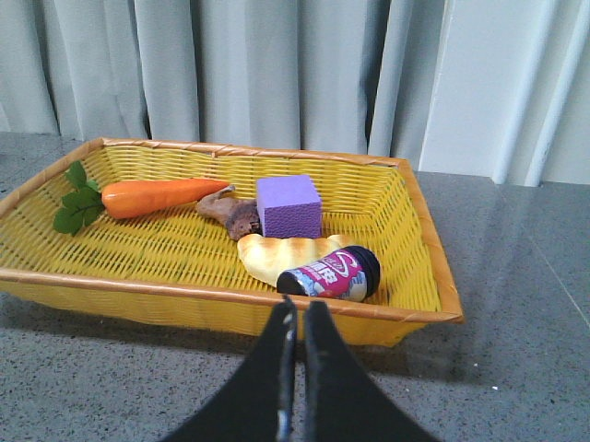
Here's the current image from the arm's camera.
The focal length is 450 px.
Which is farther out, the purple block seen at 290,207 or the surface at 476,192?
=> surface at 476,192
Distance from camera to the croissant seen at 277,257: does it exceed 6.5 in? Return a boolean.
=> True
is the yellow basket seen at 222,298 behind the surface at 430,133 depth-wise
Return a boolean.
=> False
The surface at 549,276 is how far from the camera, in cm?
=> 48.3
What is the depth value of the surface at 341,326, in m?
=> 0.324
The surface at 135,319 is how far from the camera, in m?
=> 0.370
